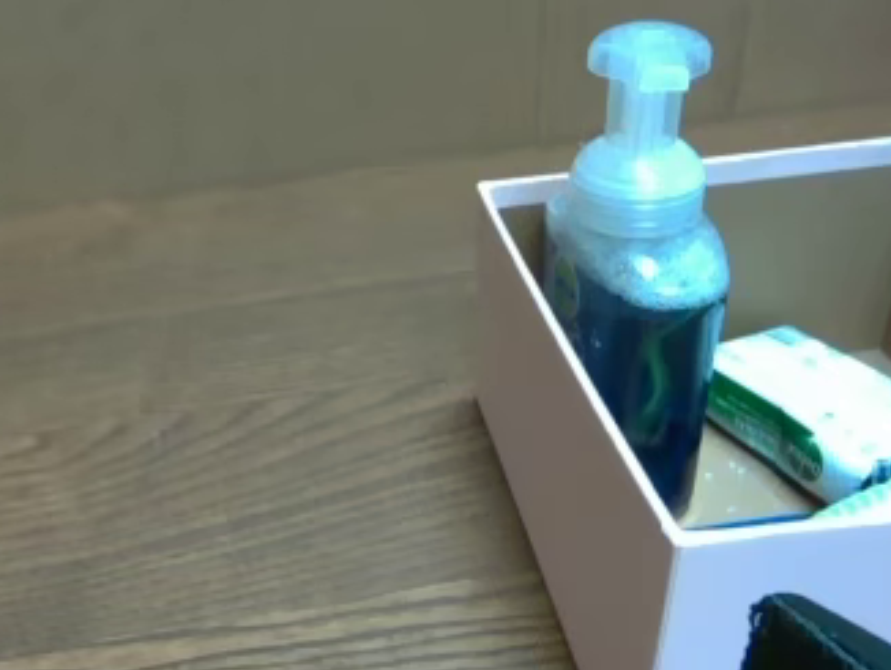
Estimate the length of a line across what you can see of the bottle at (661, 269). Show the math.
True span ≈ 5.9 cm
Edge pixels: (545, 269), (728, 269)
Span in pixels = 728 - 545 = 183 px
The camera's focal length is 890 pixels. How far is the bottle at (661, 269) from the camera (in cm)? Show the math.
Distance from the camera = focal length * true span / span in pixels = 890 * 5.9 / 183 = 28.7 cm
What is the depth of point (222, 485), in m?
0.361
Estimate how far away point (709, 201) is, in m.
0.348
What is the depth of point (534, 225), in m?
0.335
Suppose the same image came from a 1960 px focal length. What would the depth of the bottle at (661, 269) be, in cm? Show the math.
Distance from the camera = focal length * true span / span in pixels = 1960 * 5.9 / 183 = 63.2 cm
